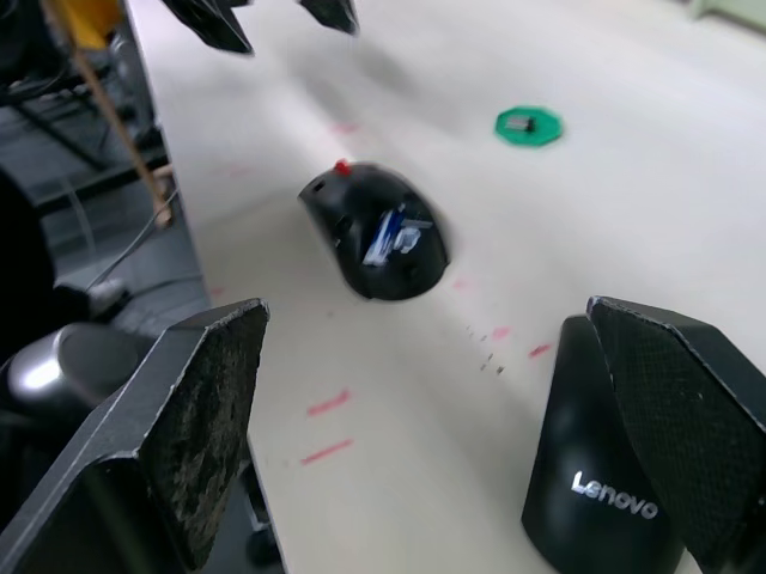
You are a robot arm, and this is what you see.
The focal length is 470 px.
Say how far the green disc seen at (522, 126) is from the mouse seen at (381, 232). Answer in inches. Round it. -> 6 in
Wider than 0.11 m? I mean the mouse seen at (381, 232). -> no
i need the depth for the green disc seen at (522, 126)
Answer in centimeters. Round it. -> 32 cm
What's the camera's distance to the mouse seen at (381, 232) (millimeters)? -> 245 mm
